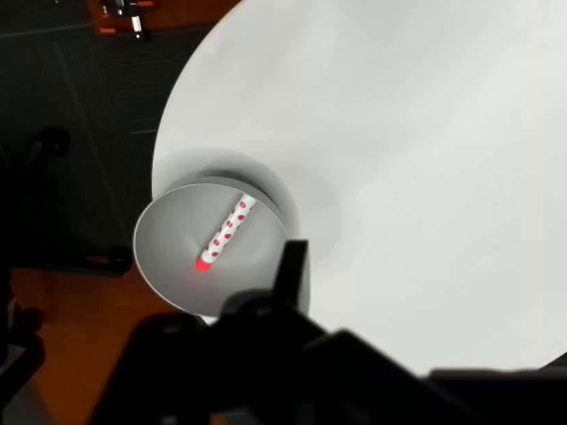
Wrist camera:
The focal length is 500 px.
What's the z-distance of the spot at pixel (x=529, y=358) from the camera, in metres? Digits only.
0.673

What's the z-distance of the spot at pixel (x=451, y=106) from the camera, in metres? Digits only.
0.520

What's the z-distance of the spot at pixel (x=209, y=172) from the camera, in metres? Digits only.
0.589

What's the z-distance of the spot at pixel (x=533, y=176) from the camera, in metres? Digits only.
0.545

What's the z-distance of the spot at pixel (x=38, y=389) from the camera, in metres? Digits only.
1.787

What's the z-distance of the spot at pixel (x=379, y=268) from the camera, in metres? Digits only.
0.632

